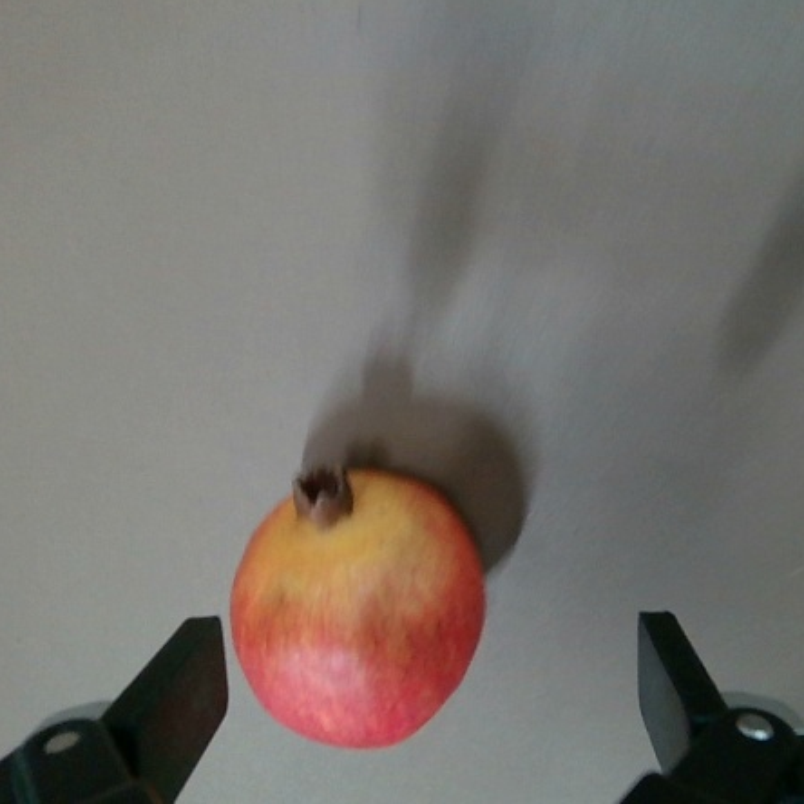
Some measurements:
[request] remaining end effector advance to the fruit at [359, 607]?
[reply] 13 mm.
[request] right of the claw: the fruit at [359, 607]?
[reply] Nope.
